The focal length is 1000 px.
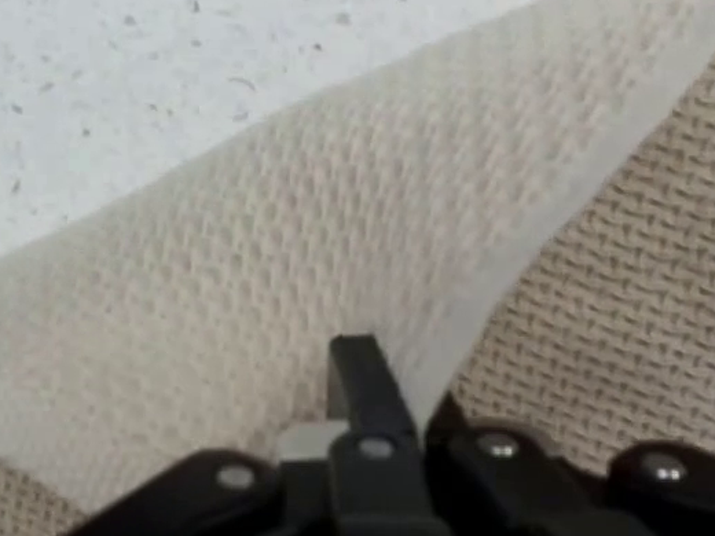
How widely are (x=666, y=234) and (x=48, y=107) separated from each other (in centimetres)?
14.7

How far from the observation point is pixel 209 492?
0.377ft

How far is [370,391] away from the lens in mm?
146

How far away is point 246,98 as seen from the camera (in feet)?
0.773

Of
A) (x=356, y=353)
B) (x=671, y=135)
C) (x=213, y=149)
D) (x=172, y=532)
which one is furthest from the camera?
(x=671, y=135)

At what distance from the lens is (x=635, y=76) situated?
0.645ft

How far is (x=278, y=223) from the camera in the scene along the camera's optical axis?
198 mm

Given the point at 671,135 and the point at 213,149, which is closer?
the point at 213,149

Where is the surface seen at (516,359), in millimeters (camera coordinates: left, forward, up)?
(-37, 248, -22)

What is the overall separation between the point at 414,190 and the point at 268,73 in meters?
0.061

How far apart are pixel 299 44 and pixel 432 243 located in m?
0.070

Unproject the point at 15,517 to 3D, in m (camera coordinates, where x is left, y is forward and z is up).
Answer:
(0.093, 0.262, -0.068)

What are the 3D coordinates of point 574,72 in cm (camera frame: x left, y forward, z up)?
(-3.9, 19.7, 3.6)

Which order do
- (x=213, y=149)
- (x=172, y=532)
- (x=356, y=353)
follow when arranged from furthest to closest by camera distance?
(x=213, y=149), (x=356, y=353), (x=172, y=532)

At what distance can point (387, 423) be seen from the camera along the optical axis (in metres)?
0.135

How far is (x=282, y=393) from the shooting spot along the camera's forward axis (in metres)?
0.191

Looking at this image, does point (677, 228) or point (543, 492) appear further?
point (677, 228)

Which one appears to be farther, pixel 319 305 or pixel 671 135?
pixel 671 135

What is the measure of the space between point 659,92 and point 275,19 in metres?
0.085

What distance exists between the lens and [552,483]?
0.122m

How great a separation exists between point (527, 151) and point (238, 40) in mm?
78

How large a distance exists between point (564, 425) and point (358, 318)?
8.5 cm

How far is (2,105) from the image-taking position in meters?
0.237
